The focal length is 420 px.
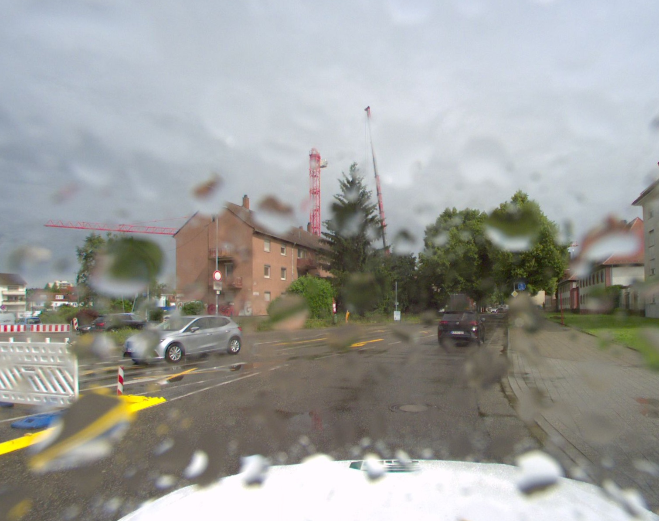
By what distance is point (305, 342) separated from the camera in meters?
20.5

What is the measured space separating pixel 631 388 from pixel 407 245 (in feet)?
215

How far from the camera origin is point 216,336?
48.3ft

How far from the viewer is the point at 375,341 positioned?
66.5ft

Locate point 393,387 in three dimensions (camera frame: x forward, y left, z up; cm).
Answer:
(795, -126, -244)

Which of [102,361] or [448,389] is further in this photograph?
[448,389]

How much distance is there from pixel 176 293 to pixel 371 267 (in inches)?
815

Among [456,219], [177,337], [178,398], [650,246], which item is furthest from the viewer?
[456,219]

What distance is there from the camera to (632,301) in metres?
43.2

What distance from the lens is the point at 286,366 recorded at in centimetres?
1182

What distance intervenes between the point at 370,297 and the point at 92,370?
134ft

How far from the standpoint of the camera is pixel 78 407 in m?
6.47

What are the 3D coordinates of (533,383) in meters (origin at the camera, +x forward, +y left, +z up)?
(8.16, -4.24, -2.50)

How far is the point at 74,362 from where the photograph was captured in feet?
21.6

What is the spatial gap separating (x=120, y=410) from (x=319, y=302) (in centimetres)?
3762

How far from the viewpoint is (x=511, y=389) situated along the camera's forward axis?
7.58 meters

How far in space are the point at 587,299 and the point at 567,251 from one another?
44.9 metres

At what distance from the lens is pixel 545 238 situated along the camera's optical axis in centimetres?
3175

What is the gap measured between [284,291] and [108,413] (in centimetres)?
4205

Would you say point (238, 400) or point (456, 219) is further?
point (456, 219)

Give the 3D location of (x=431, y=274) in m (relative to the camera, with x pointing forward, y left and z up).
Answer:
(56.15, -13.90, -1.84)

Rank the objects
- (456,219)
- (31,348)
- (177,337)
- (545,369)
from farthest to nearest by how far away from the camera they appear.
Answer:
(456,219)
(177,337)
(545,369)
(31,348)

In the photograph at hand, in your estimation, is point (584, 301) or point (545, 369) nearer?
point (545, 369)
